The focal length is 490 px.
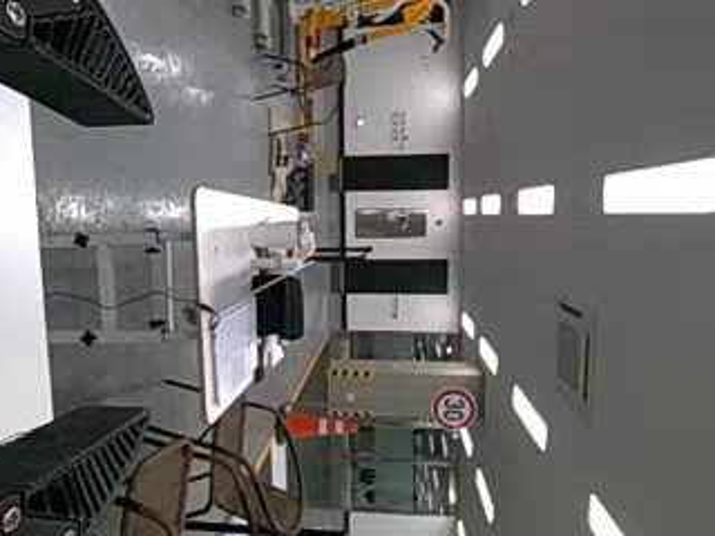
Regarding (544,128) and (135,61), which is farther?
(544,128)

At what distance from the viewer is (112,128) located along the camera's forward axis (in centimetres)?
202.4

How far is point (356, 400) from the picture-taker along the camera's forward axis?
26.822 feet

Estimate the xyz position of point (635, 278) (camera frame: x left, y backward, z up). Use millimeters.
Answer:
(-1796, -3220, -65)

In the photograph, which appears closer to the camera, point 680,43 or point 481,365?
point 680,43

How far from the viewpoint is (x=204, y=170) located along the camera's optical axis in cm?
301.3

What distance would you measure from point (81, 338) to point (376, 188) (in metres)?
7.963

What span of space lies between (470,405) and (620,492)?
1.689 meters

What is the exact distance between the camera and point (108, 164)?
1.986 meters

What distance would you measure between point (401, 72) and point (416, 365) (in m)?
5.209

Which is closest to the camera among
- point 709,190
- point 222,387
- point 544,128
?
point 222,387

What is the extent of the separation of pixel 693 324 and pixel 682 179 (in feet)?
2.554

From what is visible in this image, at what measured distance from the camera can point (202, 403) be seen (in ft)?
3.869

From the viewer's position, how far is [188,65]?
2748 mm

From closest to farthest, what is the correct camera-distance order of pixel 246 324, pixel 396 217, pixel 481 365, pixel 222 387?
pixel 222 387, pixel 246 324, pixel 481 365, pixel 396 217

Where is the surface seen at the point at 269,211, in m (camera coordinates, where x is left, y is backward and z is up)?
(0.332, -1.787, 0.213)

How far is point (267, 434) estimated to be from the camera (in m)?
4.561

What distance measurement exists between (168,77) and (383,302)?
7.123m

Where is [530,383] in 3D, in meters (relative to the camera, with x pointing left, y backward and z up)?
(-1.912, -5.479, -1.281)

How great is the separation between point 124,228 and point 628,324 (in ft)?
10.312

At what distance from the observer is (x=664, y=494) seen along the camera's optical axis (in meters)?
2.903

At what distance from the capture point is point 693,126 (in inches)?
103.29
